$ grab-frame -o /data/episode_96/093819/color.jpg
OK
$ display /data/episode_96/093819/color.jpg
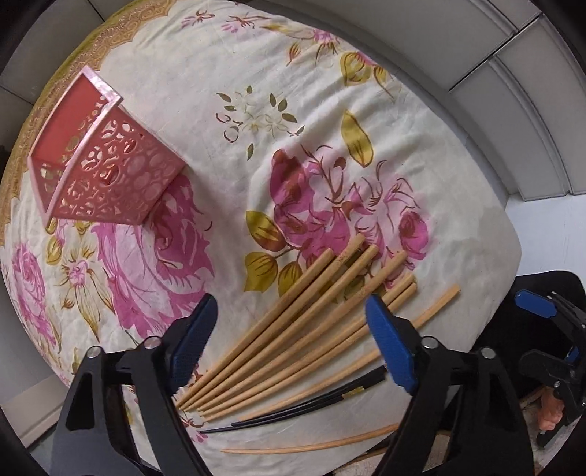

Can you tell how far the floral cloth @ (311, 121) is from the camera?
164 millimetres
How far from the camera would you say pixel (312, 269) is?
162 millimetres
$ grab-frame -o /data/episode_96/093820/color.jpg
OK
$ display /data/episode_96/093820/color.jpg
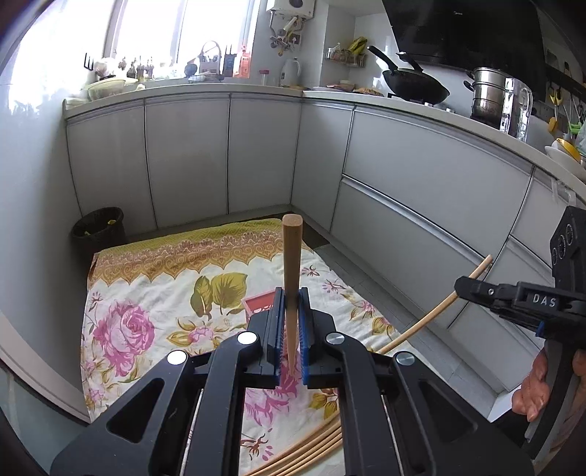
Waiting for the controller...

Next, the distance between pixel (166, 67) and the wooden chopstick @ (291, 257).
1692 millimetres
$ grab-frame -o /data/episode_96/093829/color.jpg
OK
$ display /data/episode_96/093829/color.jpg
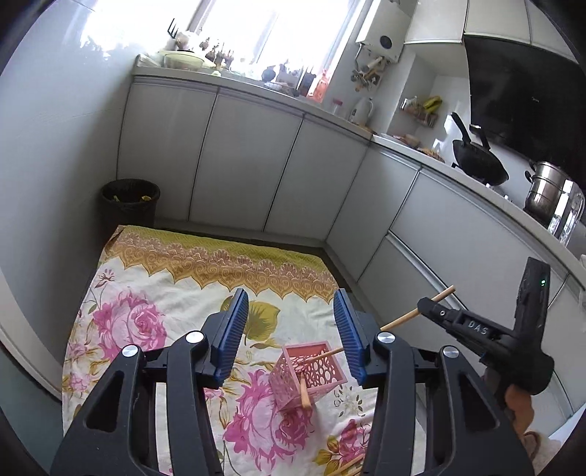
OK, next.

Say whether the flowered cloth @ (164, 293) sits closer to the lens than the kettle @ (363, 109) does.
yes
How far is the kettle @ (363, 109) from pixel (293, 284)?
1412 millimetres
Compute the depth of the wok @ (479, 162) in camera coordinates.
671 millimetres
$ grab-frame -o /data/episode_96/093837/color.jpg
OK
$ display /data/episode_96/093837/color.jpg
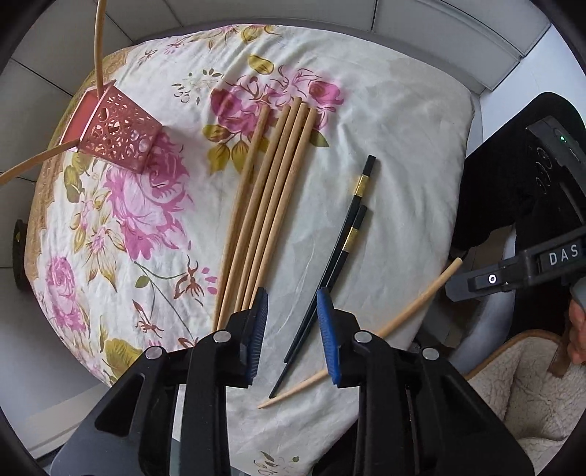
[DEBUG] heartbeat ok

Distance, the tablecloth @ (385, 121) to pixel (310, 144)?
79 millimetres
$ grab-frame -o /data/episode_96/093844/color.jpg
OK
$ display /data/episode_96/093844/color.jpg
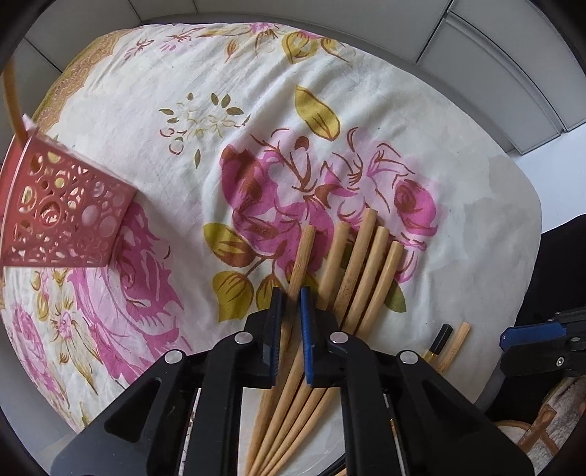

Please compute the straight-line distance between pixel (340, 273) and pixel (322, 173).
61 millimetres
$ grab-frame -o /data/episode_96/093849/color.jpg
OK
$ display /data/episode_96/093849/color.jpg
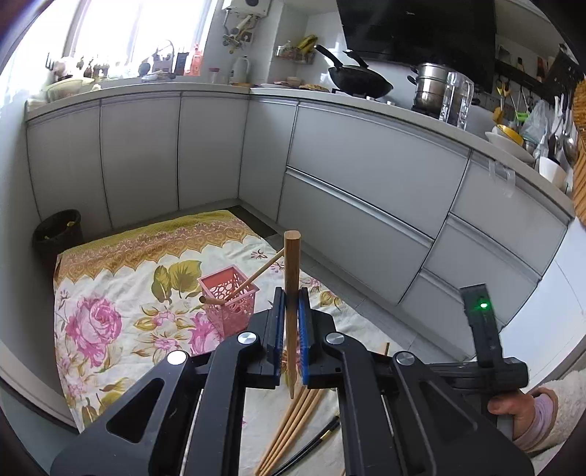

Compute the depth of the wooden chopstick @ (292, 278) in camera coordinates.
112 millimetres
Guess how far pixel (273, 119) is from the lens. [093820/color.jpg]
1051 millimetres
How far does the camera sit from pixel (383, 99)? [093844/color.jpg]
135 millimetres
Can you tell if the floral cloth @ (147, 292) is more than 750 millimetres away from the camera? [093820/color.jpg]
no
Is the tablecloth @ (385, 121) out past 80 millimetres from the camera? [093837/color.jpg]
yes
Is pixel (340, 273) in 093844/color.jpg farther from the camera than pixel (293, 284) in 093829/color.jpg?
no
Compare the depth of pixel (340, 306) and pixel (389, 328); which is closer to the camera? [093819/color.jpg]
pixel (389, 328)
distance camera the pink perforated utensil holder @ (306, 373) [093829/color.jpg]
317 millimetres
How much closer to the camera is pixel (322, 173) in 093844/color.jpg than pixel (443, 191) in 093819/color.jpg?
35 millimetres
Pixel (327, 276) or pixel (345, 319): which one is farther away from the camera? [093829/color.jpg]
pixel (327, 276)
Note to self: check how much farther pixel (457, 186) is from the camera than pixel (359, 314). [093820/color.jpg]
100 millimetres
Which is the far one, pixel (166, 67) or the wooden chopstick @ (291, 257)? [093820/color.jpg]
pixel (166, 67)
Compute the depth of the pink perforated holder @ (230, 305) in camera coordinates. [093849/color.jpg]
326 millimetres
